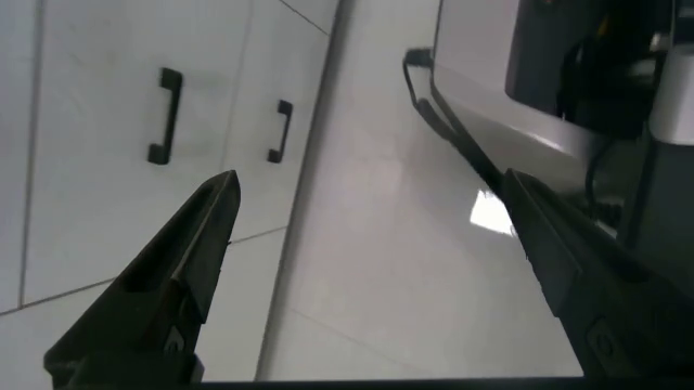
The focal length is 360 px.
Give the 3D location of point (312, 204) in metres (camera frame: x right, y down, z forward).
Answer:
(-0.074, 0.004, 0.773)

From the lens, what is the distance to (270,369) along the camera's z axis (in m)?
0.834

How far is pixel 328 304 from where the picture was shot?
77.0cm

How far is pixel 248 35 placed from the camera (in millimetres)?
415

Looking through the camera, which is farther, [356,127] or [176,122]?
[356,127]

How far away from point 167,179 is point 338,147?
0.421 metres

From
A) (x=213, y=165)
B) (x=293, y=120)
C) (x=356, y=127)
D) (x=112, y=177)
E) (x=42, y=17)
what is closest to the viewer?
(x=42, y=17)

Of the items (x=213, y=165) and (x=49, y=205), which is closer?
(x=49, y=205)

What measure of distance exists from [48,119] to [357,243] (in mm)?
556

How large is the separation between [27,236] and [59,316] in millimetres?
85

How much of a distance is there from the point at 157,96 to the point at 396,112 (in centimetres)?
46.1

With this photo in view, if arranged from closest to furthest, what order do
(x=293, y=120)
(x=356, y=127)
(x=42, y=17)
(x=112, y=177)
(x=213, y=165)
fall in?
1. (x=42, y=17)
2. (x=112, y=177)
3. (x=213, y=165)
4. (x=293, y=120)
5. (x=356, y=127)

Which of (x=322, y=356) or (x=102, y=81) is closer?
(x=102, y=81)

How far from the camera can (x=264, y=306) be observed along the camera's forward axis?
25.49 inches

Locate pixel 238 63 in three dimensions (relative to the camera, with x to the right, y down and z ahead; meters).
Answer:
(-0.127, -0.163, 0.412)

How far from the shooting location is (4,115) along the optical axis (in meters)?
0.236

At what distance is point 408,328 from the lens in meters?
0.703

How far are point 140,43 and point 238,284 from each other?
1.207 feet

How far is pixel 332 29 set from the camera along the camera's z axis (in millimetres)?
583

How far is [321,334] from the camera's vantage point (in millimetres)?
781

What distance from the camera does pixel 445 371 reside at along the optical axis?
68.1 centimetres

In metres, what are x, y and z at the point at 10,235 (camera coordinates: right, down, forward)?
(-0.250, 0.024, 0.260)

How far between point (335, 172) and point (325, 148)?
0.183ft
